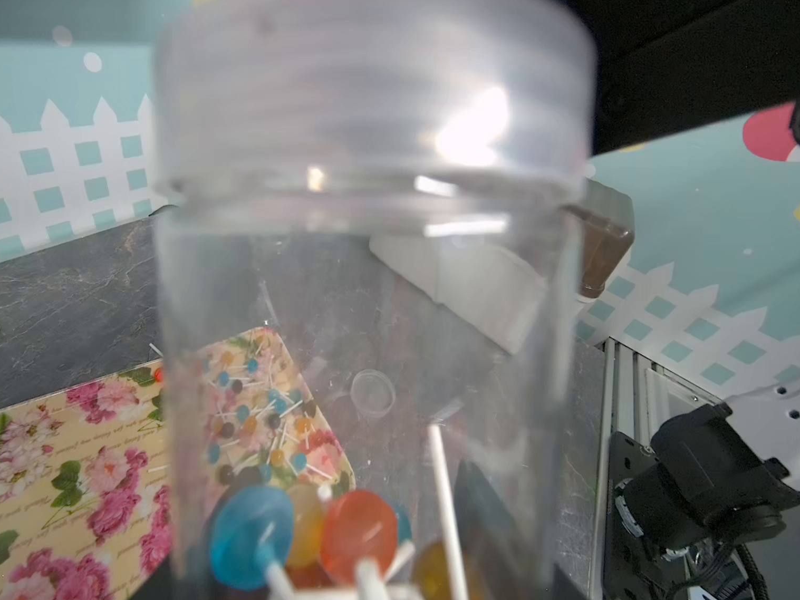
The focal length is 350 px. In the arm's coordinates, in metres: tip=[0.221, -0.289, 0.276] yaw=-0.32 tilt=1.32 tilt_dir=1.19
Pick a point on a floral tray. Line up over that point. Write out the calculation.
Floral tray: at (30, 526)
Going straight down, the gripper lands at: (350, 493)
Gap right in the picture: about -0.185 m
Gap up in the picture: about 0.048 m (measured parallel to the ground, though from here the point appears below the landing spot)
Picture right, in the arm's axes = (cos(yaw), sin(yaw)) = (cos(-0.32), sin(-0.32)) = (0.949, -0.315)
Picture up, in the arm's axes = (-sin(yaw), cos(yaw)) = (0.315, 0.949)
Move = gap right * picture right + gap up * picture up = -0.185 * (0.949, -0.315) + 0.048 * (0.315, 0.949) = (-0.160, 0.104) m
Target = tip + move = (0.221, -0.289) + (-0.160, 0.104) = (0.061, -0.185) m
Length of the move = sqrt((-0.160)^2 + 0.104^2) = 0.191 m
Lined up already (within 0.02 m)? 0.191 >= 0.02, so no
